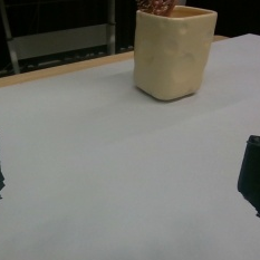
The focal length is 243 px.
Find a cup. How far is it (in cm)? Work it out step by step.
Pixel: (172, 51)
Opposite edges: (134, 46), (207, 54)
Size in the image = √((207 - 134)² + (54 - 46)²) = 73 px
Physical size ≈ 9.8 cm
Depth = focal length · physical size / size in the image = 243 · 9.8 / 73 = 32.6 cm
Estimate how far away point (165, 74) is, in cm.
31.5
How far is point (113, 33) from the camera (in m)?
1.777
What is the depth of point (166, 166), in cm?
23.9
